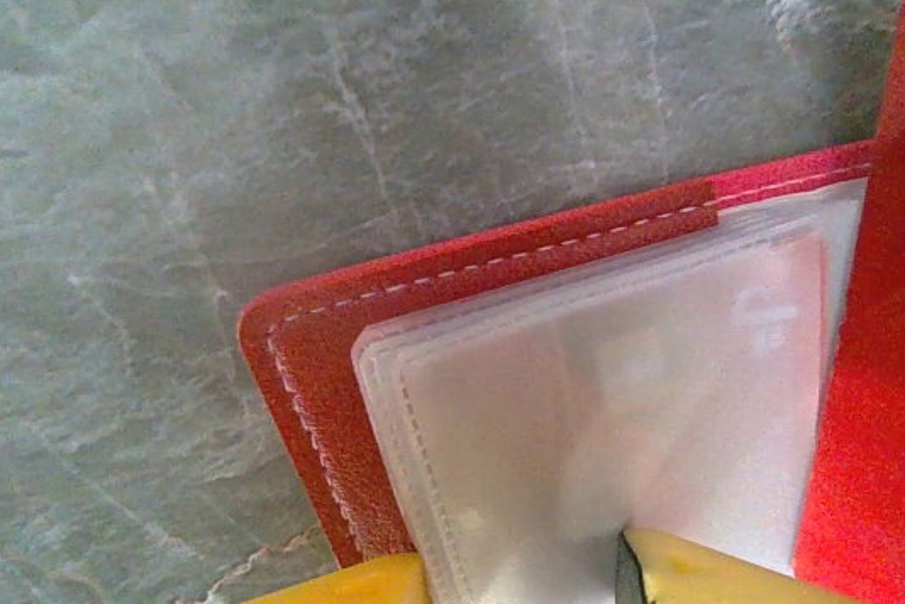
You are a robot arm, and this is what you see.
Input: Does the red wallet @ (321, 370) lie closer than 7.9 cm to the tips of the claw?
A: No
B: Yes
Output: B
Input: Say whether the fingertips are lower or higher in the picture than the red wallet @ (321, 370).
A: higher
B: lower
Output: B
